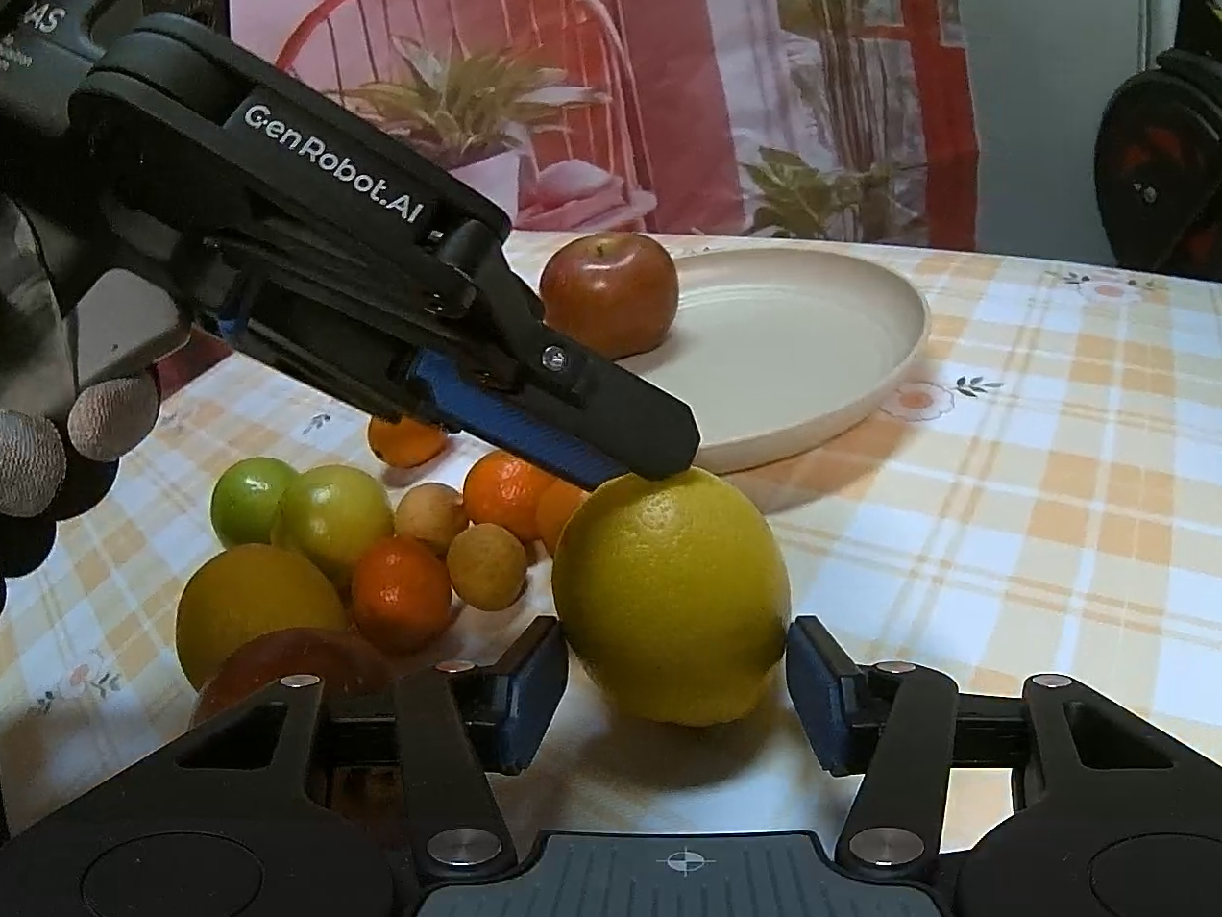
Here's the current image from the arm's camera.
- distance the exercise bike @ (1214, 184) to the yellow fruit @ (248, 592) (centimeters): 128.9
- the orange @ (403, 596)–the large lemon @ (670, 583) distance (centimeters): 10.9
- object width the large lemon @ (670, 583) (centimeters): 4.6
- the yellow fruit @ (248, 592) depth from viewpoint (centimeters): 17.3
